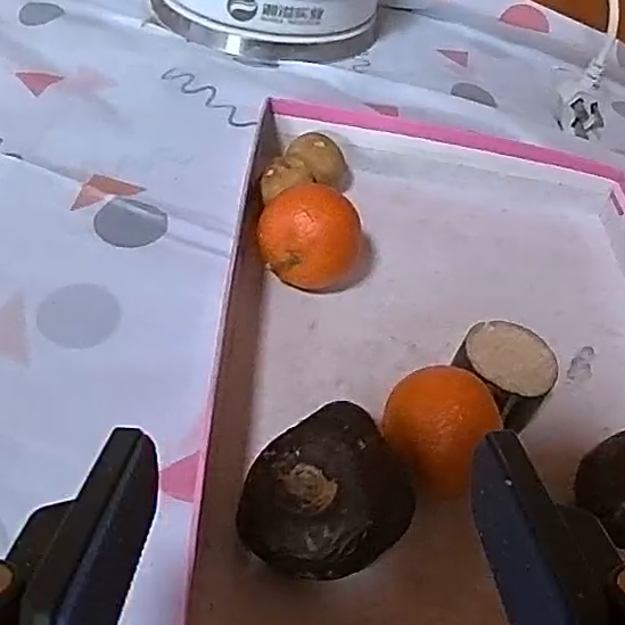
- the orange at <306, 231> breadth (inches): 1.5
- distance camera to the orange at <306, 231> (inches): 9.8
